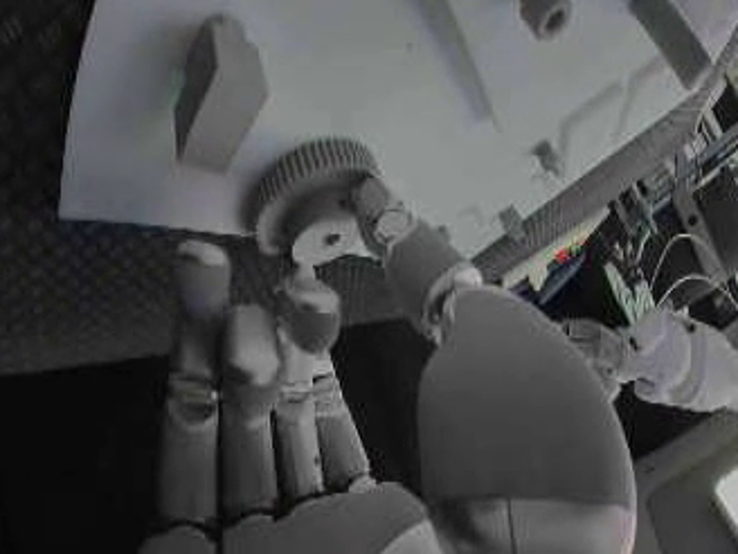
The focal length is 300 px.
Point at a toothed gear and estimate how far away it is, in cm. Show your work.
Location: (318, 167)
Edges: (255, 230), (356, 141)
Size in the image = sqrt((356 - 255)^2 + (230 - 141)^2) = 135 px
Real size ≈ 4.9 cm
Distance = focal length * real size / size in the image = 300 * 4.9 / 135 = 10.9 cm
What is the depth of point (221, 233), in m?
0.120
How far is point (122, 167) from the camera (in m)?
0.066
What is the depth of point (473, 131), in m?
0.140
